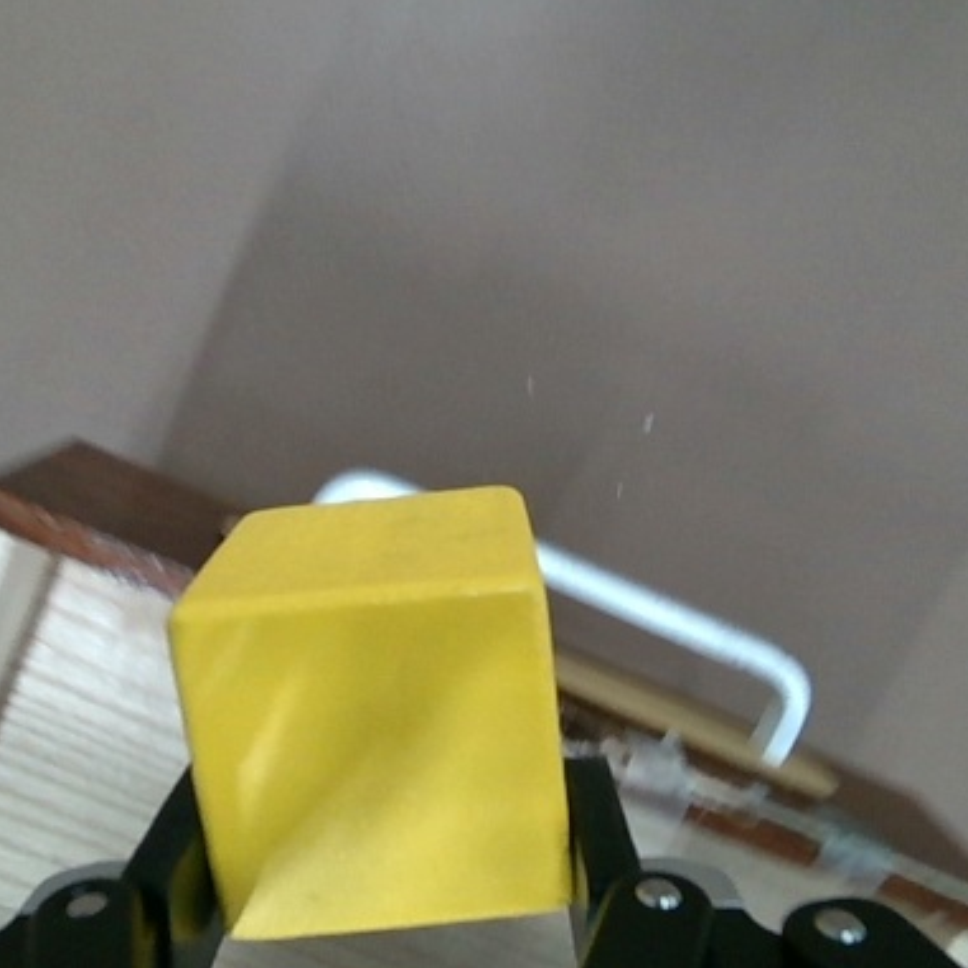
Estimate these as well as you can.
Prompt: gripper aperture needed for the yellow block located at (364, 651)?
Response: It measures about 46 mm.

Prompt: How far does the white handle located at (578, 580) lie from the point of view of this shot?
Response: Looks like 288 mm.

